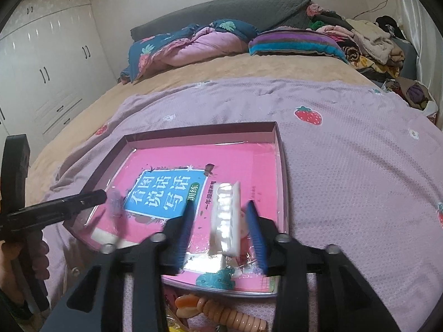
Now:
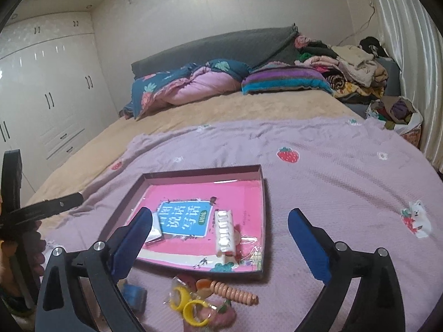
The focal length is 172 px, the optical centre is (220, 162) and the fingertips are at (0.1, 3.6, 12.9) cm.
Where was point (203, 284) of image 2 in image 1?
[187, 303]
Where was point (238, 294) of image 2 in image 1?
[239, 321]
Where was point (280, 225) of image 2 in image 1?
[305, 212]
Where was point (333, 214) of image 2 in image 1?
[371, 203]
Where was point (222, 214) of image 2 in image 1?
[225, 188]
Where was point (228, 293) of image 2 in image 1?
[224, 318]
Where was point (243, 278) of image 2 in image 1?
[248, 297]
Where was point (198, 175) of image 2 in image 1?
[192, 134]
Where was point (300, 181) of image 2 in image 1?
[327, 150]
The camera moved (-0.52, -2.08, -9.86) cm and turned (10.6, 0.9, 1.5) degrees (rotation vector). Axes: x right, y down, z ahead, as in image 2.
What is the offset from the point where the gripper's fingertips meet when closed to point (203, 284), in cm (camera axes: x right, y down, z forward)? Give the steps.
In image 1: (187, 303)
Lens distortion: too large to triangulate
Depth by eye ≈ 18.5 cm
Right of the camera ≈ -2.2 cm
Down from the camera ≈ 16.2 cm
From the fingertips = (right, down, depth) - fingertips = (-2.2, 16.2, 18.5) - (0.1, 3.6, 12.9) = (-2.3, 12.6, 5.6) cm
Between the fingers? no
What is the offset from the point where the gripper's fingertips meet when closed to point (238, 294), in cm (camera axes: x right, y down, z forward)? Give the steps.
In image 1: (239, 321)
Lens distortion: too large to triangulate
Depth by eye ≈ 16.8 cm
Right of the camera ≈ 2.3 cm
Down from the camera ≈ 16.6 cm
From the fingertips = (right, down, depth) - fingertips = (2.3, 16.6, 16.8) - (0.1, 3.6, 12.9) = (2.2, 13.0, 3.9) cm
Between the fingers? no
